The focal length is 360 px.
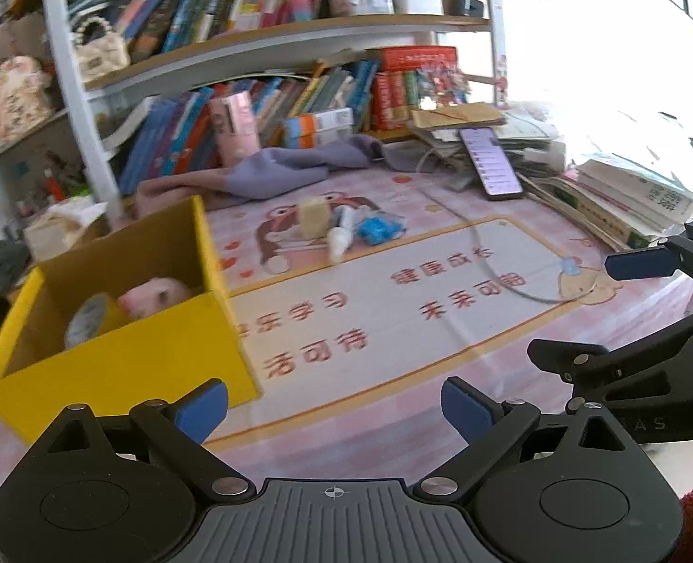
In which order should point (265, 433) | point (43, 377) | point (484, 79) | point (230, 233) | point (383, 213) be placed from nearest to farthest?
point (43, 377)
point (265, 433)
point (383, 213)
point (230, 233)
point (484, 79)

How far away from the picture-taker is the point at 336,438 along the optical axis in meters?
0.249

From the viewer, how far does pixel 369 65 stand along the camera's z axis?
0.718 metres

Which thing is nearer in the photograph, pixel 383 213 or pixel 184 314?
pixel 184 314

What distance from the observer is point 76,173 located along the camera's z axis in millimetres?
684

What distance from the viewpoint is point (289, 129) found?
67.7 centimetres

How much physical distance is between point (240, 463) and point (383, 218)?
0.346 m

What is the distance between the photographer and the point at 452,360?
11.65 inches

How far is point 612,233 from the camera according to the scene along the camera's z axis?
40.7 centimetres

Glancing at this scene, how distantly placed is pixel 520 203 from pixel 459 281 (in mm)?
249

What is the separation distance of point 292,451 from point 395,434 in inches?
3.10

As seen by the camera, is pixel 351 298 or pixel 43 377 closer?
pixel 43 377

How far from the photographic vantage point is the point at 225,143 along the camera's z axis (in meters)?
0.645

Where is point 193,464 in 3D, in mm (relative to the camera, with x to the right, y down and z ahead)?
(-32, 38, 63)

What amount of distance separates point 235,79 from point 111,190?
353 mm

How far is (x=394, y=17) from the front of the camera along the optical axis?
1.922 feet

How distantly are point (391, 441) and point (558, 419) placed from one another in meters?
0.186

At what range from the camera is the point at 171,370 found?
23.0 centimetres

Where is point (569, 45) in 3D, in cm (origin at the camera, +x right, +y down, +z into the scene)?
(85.5, -91.0, 93.6)

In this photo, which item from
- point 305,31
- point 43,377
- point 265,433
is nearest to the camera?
point 43,377

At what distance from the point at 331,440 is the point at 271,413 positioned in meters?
0.056

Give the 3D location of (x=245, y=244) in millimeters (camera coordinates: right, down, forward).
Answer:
(-146, -54, 502)

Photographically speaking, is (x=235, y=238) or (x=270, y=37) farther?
(x=270, y=37)
